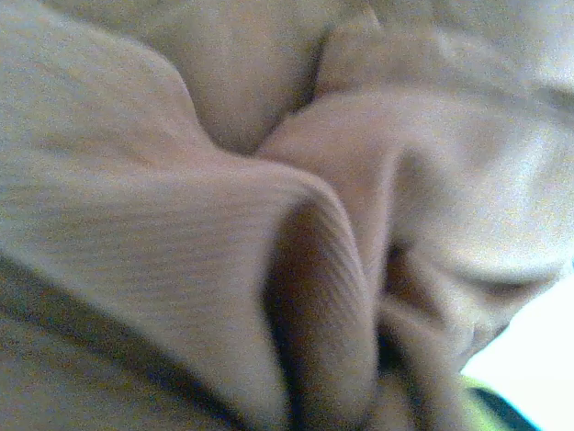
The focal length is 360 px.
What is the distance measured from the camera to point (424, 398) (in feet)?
0.200

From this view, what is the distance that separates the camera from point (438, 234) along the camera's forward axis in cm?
11.4

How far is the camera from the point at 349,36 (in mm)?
126

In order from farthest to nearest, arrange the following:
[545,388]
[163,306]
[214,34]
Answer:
[545,388], [214,34], [163,306]

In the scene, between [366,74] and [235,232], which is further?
[366,74]

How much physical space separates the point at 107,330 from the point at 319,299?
0.037 m

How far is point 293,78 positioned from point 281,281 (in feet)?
0.265

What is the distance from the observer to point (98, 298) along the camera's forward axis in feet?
0.188

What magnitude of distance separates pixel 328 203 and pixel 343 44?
82mm

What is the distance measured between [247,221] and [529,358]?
0.313 m

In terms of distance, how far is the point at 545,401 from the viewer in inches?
12.75

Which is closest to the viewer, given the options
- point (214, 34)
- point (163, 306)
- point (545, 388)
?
point (163, 306)

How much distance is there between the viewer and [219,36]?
0.110 m

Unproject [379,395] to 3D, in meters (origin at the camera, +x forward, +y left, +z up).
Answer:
(0.062, -0.016, -0.031)

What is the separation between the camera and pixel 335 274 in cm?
6.6

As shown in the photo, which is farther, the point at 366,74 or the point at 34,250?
the point at 366,74

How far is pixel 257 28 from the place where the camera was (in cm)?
11.4

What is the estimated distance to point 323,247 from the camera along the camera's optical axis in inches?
2.63

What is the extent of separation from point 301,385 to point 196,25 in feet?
0.333

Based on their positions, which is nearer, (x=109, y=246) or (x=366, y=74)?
(x=109, y=246)

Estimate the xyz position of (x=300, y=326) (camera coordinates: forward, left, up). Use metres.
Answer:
(0.067, -0.003, -0.021)

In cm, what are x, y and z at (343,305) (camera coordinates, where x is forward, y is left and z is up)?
(6.6, -1.0, -1.6)

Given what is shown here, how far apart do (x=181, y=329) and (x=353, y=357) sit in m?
0.031
